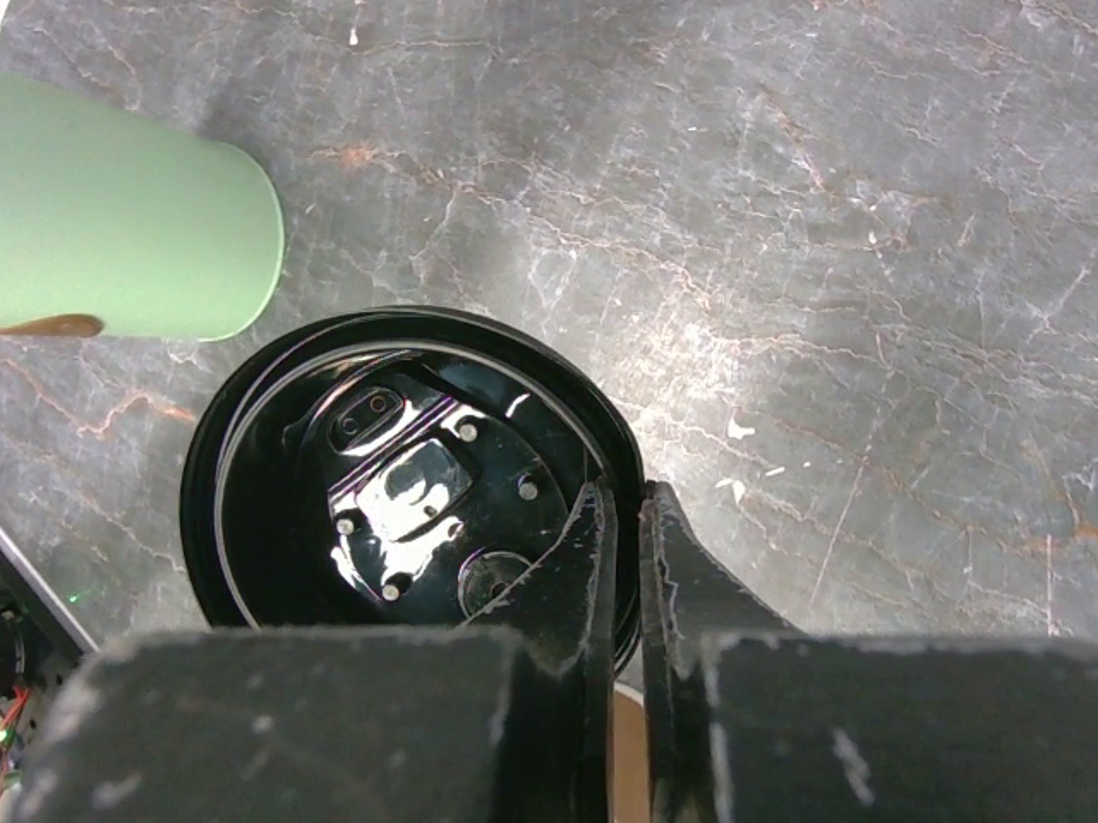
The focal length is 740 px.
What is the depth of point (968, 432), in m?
0.279
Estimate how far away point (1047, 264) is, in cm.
26.7
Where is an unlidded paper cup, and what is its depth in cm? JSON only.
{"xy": [100, 223], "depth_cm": 29.7}
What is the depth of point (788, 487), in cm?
30.3
